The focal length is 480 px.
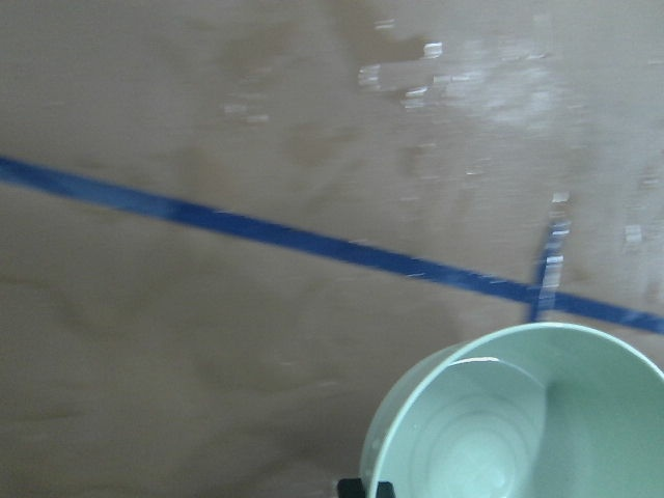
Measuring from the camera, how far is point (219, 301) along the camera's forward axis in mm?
203

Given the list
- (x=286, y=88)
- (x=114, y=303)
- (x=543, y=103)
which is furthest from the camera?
(x=543, y=103)

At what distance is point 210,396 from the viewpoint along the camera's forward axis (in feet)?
0.658

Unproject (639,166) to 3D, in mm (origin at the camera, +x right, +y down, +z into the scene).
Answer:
(169, -47, 264)

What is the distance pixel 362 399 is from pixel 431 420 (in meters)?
0.031

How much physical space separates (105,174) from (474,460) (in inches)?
7.65

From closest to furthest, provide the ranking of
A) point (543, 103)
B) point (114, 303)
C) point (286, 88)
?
point (114, 303), point (286, 88), point (543, 103)

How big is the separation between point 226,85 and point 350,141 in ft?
0.195

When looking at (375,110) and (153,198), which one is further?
(375,110)

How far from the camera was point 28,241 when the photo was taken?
186mm

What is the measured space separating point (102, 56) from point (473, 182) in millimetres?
174

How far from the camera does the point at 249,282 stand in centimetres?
20.7

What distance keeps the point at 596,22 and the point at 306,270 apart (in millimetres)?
210

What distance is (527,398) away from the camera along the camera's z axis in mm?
211

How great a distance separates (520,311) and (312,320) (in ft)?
0.348

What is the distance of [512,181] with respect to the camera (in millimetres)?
243

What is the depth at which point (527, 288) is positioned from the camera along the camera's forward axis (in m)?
0.242

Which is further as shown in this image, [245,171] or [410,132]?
[410,132]

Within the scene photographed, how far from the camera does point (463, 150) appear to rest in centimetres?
23.7

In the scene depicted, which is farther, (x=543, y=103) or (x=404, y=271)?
(x=543, y=103)

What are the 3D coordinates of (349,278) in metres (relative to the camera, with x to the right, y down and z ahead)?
(0.008, 0.012, 0.218)

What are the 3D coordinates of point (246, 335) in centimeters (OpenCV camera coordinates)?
(-3.7, 3.6, 20.6)

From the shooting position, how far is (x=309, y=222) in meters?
0.215
